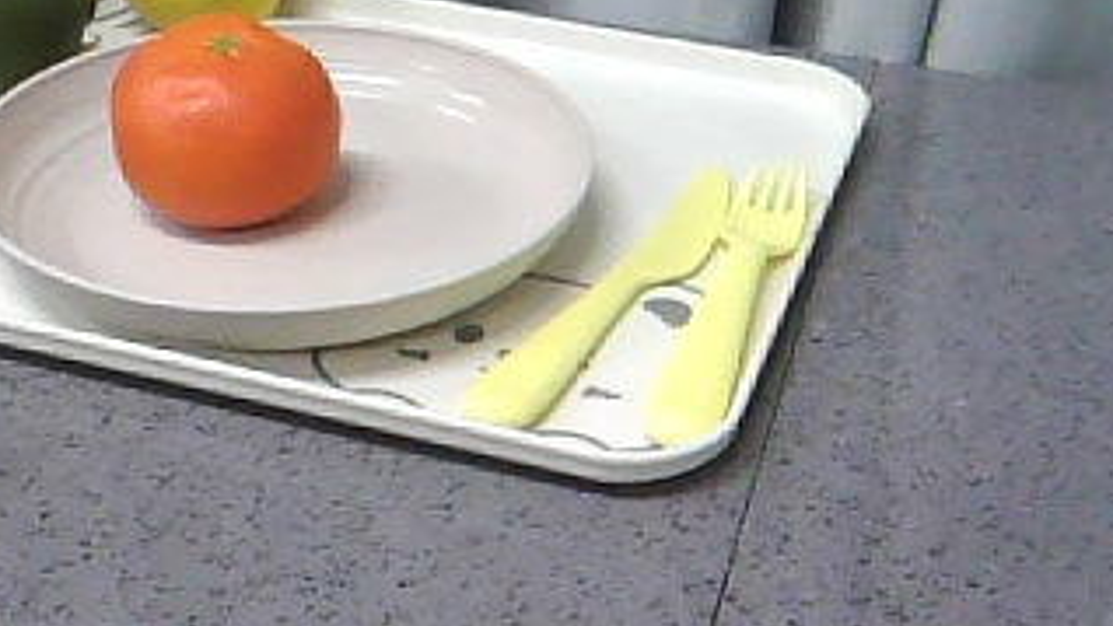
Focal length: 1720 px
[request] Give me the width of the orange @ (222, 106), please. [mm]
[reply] 69 mm
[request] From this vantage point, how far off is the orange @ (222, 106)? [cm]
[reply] 51.8 cm
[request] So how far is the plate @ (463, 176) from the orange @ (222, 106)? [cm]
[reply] 10.3 cm
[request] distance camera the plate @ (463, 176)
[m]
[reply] 0.592 m
